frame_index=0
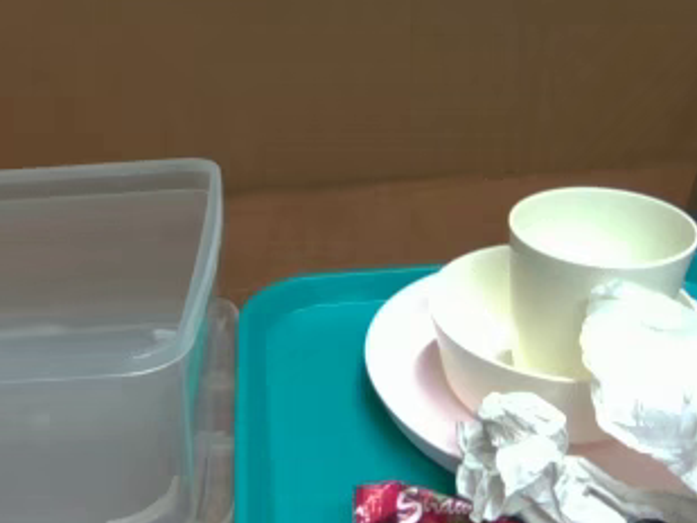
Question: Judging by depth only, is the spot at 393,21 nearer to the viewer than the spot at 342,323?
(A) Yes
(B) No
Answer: B

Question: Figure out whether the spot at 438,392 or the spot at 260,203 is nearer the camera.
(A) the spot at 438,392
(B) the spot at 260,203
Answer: A

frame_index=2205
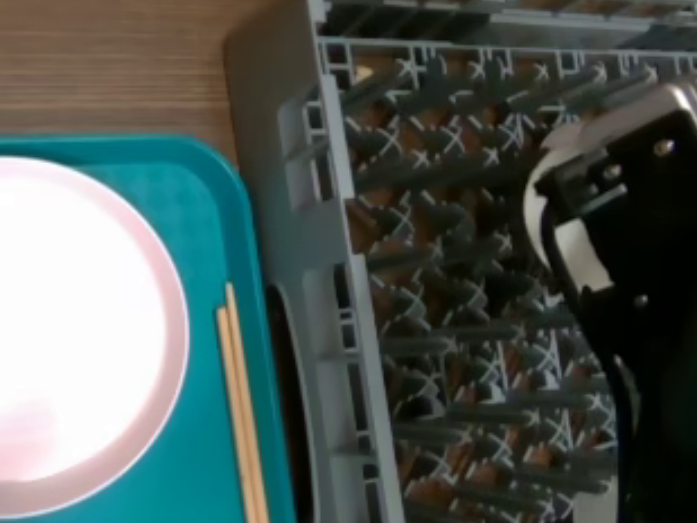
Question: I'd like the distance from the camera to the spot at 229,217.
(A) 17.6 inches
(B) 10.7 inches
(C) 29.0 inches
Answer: A

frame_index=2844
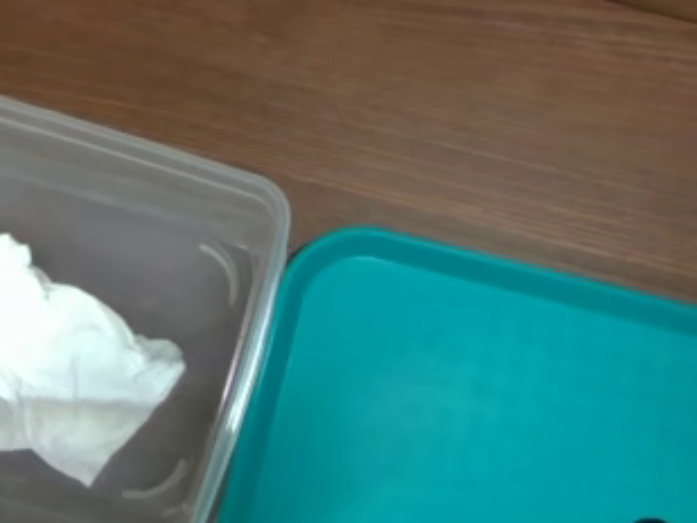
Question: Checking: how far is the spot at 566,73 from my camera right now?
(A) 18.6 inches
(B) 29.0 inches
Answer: A

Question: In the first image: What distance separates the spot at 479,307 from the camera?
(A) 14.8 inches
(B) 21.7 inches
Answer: A

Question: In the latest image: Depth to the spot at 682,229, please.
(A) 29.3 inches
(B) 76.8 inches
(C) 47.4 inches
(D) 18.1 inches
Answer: D

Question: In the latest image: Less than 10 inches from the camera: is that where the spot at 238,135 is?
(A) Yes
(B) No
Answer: B

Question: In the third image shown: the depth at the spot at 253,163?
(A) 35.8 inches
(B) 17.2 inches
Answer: B

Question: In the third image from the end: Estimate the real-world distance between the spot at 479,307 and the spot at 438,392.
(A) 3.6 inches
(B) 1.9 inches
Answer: B

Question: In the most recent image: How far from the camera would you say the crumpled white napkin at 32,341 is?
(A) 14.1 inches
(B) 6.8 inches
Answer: A

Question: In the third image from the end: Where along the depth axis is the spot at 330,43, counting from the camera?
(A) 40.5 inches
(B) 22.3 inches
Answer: B

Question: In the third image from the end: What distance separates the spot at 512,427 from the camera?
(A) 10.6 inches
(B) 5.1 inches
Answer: A

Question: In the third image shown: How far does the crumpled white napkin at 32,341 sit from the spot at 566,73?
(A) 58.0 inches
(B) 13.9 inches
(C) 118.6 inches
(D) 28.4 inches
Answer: B

